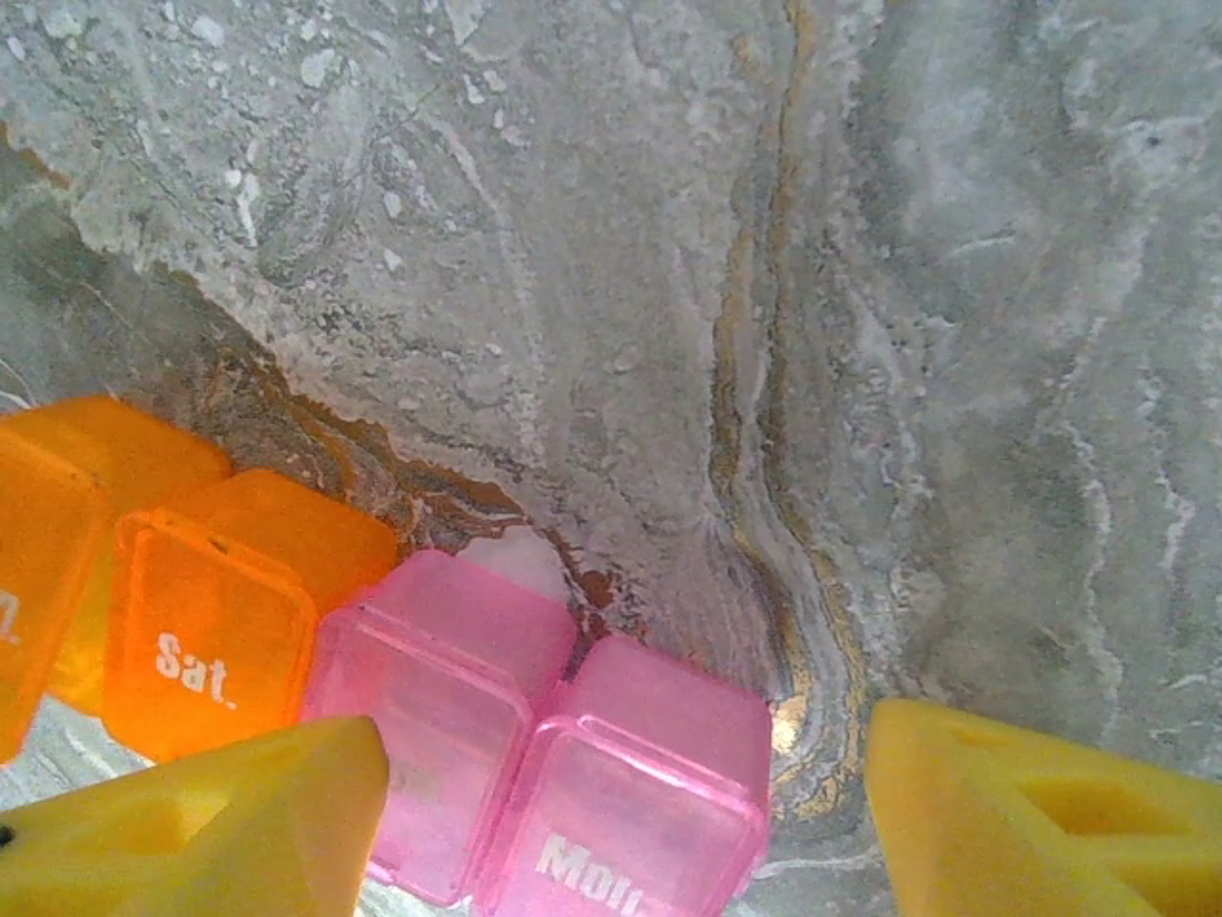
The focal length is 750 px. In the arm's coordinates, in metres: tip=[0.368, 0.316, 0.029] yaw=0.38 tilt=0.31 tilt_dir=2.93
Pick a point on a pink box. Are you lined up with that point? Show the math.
Pink box: pixel (638, 803)
Spot straight below the gripper: (622, 741)
Error right in the image: about 0.005 m
Error up in the image: about -0.002 m
Image right, in the arm's axes = (cos(yaw), sin(yaw)) = (cos(0.38), sin(0.38)) = (0.929, 0.371)
Image up, in the arm's axes = (-sin(yaw), cos(yaw)) = (-0.371, 0.929)
Move = error right * image right + error up * image up = 0.005 * (0.929, 0.371) + (-0.002) * (-0.371, 0.929) = (0.005, 0.000) m
Goal = tip + move = (0.368, 0.316) + (0.005, 0.000) = (0.373, 0.316) m
Length of the move = sqrt(0.005^2 + 0.000^2) = 0.005 m
Lined up (within 0.02 m)? 0.005 < 0.02, so yes
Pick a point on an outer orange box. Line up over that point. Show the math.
Outer orange box: pixel (231, 572)
Spot straight below the gripper: (622, 741)
Error right in the image: about -0.045 m
Error up in the image: about 0.023 m
Image right, in the arm's axes = (cos(yaw), sin(yaw)) = (cos(0.38), sin(0.38)) = (0.929, 0.371)
Image up, in the arm's axes = (-sin(yaw), cos(yaw)) = (-0.371, 0.929)
Move = error right * image right + error up * image up = -0.045 * (0.929, 0.371) + 0.023 * (-0.371, 0.929) = (-0.050, 0.005) m
Goal = tip + move = (0.368, 0.316) + (-0.050, 0.005) = (0.318, 0.321) m
Length of the move = sqrt((-0.050)^2 + 0.005^2) = 0.050 m
Already lined up (within 0.02 m)? 0.050 >= 0.02, so no
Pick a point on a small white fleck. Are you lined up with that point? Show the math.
Small white fleck: pixel (205, 29)
Spot straight below the gripper: (622, 741)
Error right in the image: about -0.056 m
Error up in the image: about 0.087 m
Image right, in the arm's axes = (cos(yaw), sin(yaw)) = (cos(0.38), sin(0.38)) = (0.929, 0.371)
Image up, in the arm's axes = (-sin(yaw), cos(yaw)) = (-0.371, 0.929)
Move = error right * image right + error up * image up = -0.056 * (0.929, 0.371) + 0.087 * (-0.371, 0.929) = (-0.084, 0.060) m
Goal = tip + move = (0.368, 0.316) + (-0.084, 0.060) = (0.284, 0.376) m
Length of the move = sqrt((-0.084)^2 + 0.060^2) = 0.103 m
Lined up (within 0.02 m)? 0.103 >= 0.02, so no
